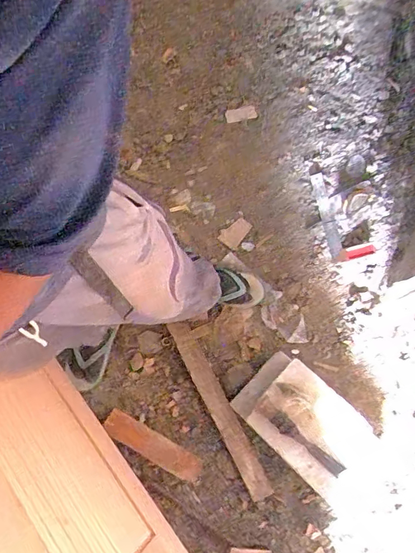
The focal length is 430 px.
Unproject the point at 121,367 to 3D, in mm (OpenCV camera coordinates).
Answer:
(-237, 251, 1175)

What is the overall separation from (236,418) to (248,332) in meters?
0.233

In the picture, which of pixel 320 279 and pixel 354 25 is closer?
pixel 320 279

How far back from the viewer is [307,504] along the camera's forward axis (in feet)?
3.413

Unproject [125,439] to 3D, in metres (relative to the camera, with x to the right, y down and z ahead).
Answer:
(-0.212, 0.420, 1.102)

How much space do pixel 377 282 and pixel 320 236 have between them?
0.669 ft

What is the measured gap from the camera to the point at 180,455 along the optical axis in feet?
3.571

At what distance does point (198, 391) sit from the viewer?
1129 mm

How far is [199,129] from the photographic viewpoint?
1440 mm

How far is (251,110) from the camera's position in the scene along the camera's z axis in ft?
4.656

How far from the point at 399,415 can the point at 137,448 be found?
67.2 cm

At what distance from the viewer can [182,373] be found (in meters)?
1.150

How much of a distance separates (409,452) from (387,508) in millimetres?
149

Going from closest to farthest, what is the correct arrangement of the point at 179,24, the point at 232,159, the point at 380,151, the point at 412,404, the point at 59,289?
the point at 59,289 → the point at 412,404 → the point at 380,151 → the point at 232,159 → the point at 179,24

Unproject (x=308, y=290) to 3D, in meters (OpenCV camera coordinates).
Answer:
(0.284, 0.040, 1.204)

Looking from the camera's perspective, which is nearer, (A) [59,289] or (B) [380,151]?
(A) [59,289]

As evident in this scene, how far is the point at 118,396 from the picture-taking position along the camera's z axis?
114.8cm

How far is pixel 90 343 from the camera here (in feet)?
3.793

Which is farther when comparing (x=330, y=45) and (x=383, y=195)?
(x=330, y=45)

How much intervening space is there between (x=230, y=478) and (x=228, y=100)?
117.1cm

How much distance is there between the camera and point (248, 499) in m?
1.046

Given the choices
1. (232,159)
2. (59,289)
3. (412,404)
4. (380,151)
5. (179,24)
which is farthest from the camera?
(179,24)

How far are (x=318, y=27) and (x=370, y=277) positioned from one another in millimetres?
851
